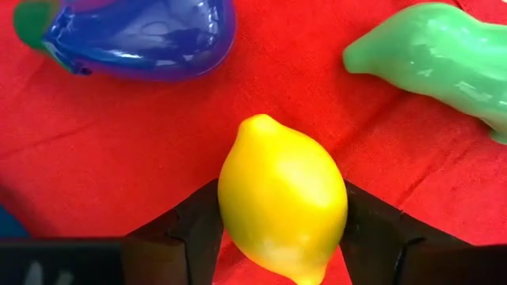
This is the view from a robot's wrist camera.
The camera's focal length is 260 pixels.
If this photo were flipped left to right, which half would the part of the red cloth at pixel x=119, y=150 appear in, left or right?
right

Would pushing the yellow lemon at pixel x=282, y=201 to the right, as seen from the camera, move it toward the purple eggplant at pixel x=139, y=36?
no

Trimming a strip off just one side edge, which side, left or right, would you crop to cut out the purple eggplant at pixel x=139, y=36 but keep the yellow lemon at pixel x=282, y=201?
left

